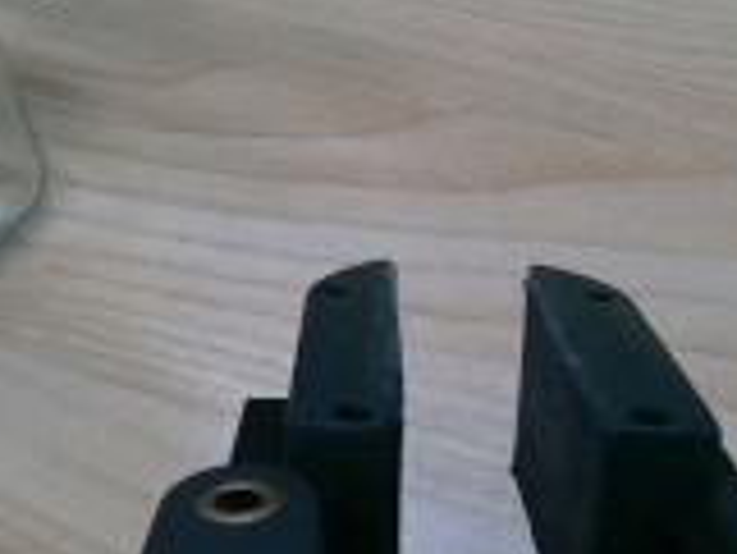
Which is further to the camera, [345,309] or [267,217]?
[267,217]

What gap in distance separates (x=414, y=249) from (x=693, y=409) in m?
0.104

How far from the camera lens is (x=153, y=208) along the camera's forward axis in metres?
0.194

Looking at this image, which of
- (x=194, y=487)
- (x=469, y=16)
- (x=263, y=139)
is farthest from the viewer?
(x=469, y=16)

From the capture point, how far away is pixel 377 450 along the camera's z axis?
76mm

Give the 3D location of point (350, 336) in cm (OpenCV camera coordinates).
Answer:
(-0.2, 0.5, 9.0)

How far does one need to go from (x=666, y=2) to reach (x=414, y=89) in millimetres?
63

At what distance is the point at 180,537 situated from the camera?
0.067 m

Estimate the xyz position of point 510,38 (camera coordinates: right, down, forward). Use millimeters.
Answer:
(32, -53, 222)

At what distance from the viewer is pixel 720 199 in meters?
0.181

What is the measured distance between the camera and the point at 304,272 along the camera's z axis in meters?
0.178

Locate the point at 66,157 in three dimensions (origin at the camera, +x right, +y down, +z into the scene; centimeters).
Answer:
(-6.3, -2.5, 20.8)

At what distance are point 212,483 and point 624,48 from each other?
17.0 cm

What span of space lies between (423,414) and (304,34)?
4.40 inches

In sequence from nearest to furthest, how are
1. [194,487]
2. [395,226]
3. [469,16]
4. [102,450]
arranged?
[194,487]
[102,450]
[395,226]
[469,16]

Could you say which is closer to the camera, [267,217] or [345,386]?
[345,386]

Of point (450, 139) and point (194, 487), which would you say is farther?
point (450, 139)

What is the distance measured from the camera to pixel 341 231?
18.4cm

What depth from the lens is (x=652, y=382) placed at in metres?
0.081

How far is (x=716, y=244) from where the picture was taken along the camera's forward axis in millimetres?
173

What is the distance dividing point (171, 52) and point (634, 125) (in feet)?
0.347

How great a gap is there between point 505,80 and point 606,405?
0.471 feet

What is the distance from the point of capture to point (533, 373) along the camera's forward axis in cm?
9.7
